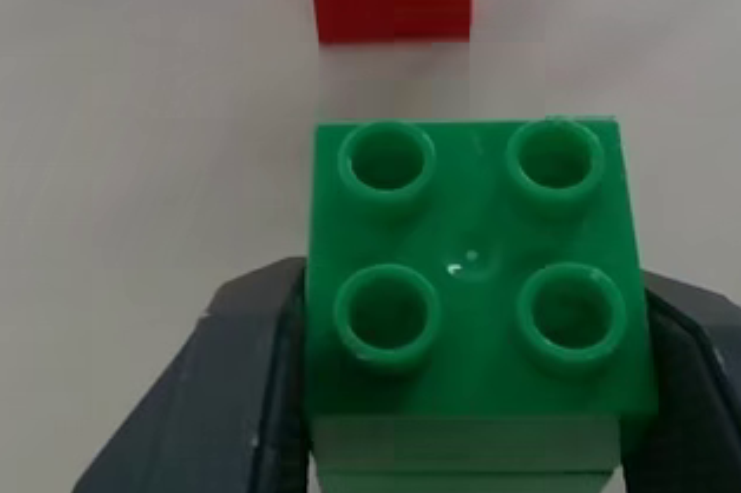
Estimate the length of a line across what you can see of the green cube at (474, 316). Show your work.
Real span ≈ 3.1 cm
Opposite edges: (307, 316), (645, 316)
Span in the image = 645 − 307 = 338 px
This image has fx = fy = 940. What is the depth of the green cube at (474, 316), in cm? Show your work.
Depth = focal length × real span ÷ span in the image = 940 × 3.1 ÷ 338 = 8.6 cm
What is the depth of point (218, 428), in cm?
6.9
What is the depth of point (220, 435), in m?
0.068
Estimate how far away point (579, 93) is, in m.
0.188
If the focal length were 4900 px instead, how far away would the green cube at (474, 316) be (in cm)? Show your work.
Depth = focal length × real span ÷ span in the image = 4900 × 3.1 ÷ 338 = 44.9 cm
